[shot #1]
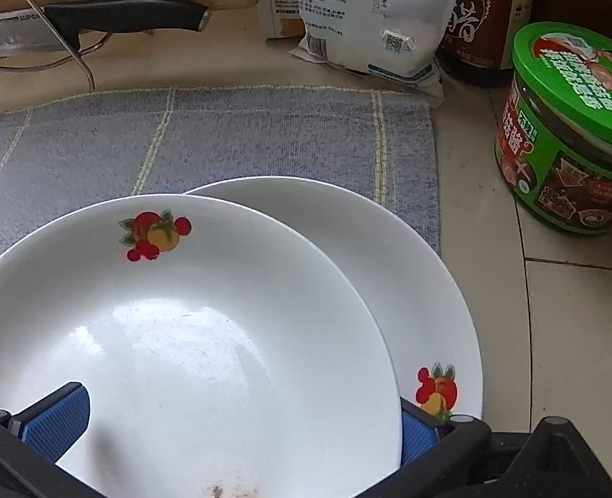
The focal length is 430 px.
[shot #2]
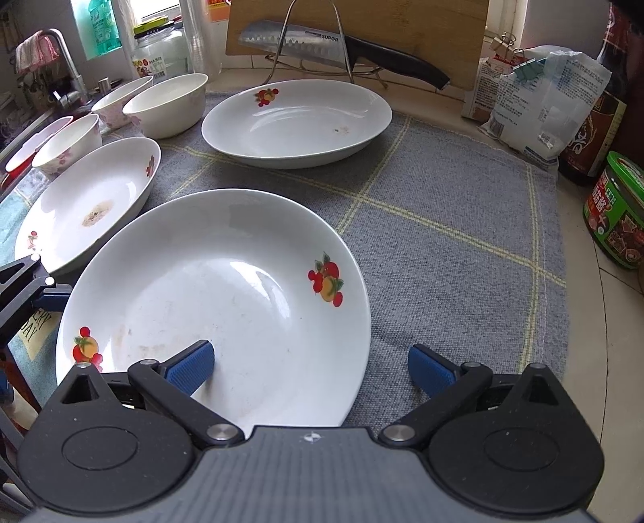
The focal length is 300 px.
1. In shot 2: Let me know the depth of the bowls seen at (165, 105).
About 24.9 cm
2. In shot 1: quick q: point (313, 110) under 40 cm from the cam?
Yep
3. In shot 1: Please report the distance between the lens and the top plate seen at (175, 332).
About 14.8 cm
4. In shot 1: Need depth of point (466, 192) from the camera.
About 23.2 cm
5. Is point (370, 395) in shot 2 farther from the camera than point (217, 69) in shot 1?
Nope
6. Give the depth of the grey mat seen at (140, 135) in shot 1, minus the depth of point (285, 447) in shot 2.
22.4 cm
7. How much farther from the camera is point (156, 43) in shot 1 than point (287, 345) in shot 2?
18.5 cm
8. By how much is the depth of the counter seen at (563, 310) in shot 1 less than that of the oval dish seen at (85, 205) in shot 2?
4.3 cm
